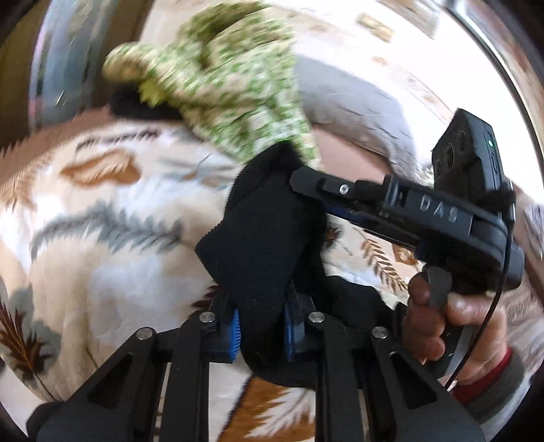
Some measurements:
From the lens, the spot at column 352, row 176 is about 63 cm away.
From the lens, the spot at column 139, row 226 is about 22 cm away.
From the lens, the spot at column 115, row 323 is about 13 cm away.
From the lens, the spot at column 395, row 199 is about 8 cm away.
From the lens, the spot at column 94, row 238 is about 18 cm away.
